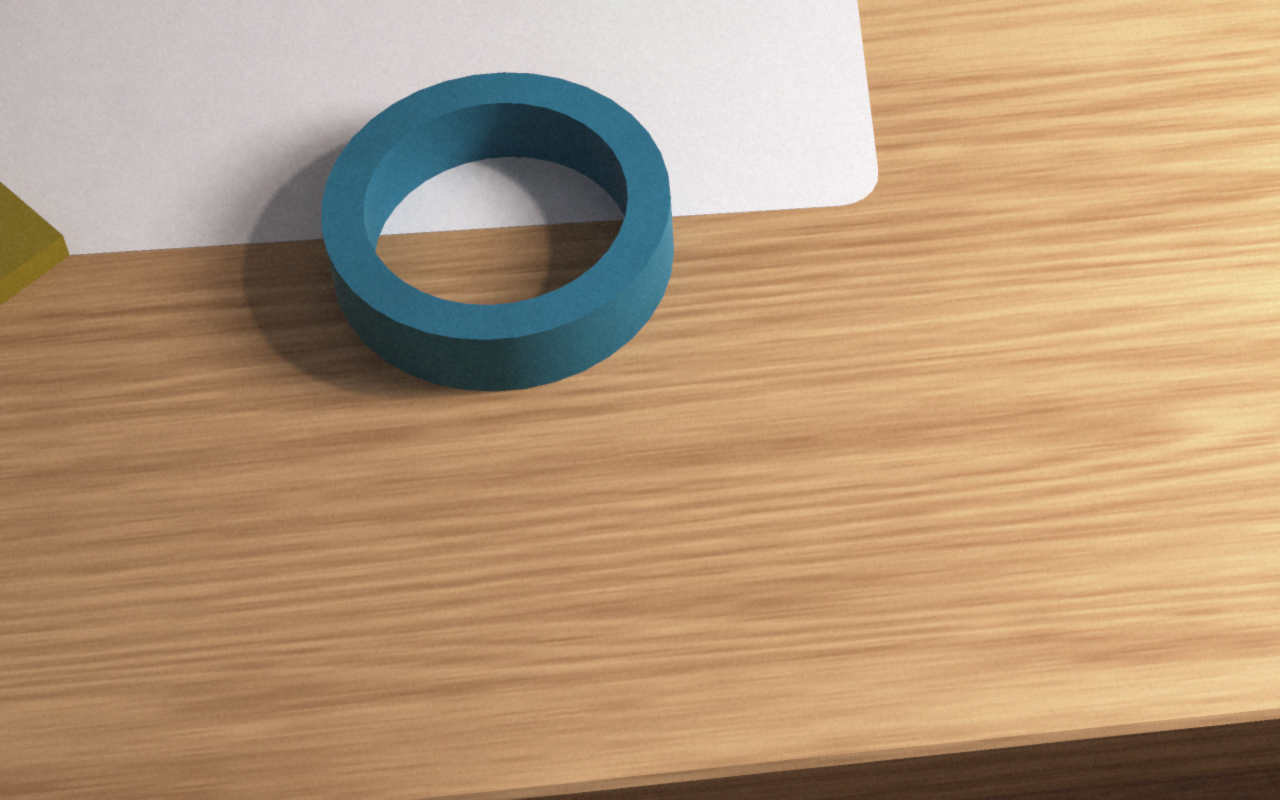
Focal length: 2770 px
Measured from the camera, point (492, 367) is 775mm away.
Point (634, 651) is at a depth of 731mm.
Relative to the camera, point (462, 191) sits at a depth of 829mm.
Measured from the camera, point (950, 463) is 762mm away.
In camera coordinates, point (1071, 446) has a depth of 763mm.
